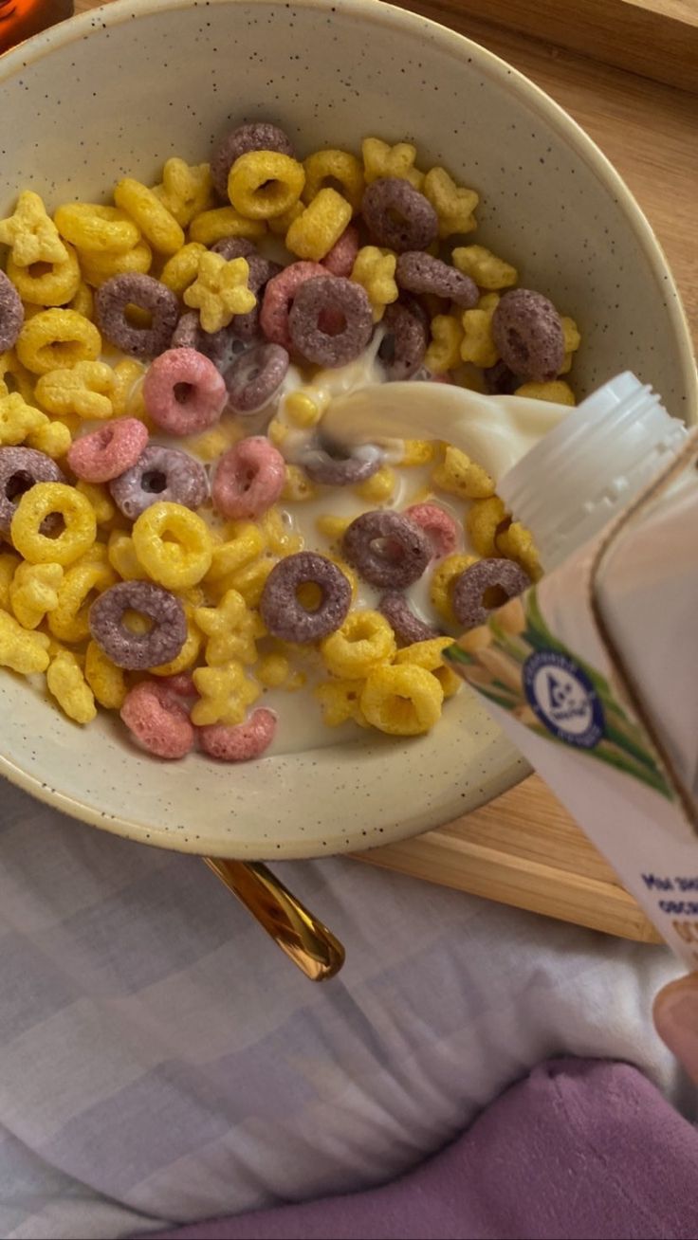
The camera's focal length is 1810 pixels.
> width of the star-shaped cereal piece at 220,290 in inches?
0.6 inches.
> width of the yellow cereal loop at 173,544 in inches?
0.7 inches.
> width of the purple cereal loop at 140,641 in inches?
0.6 inches.
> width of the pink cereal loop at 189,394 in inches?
0.6 inches.
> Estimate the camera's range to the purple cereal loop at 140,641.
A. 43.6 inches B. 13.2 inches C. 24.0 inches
B
